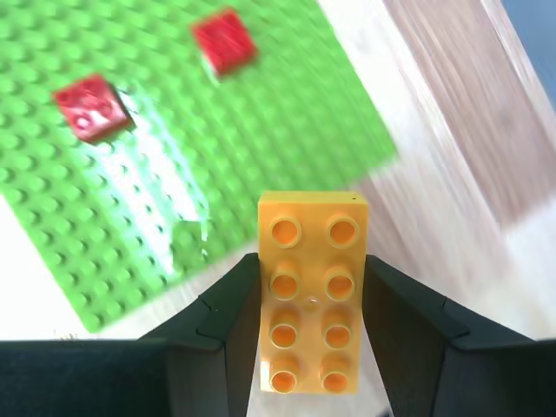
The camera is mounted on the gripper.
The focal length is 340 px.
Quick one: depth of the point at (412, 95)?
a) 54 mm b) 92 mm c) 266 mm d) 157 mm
c
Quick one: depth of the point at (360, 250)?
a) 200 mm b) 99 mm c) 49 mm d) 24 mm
b
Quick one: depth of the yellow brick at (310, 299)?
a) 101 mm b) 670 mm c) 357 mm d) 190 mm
a
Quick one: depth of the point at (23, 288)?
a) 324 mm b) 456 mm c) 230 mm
c
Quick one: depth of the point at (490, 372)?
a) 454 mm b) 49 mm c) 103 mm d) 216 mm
b
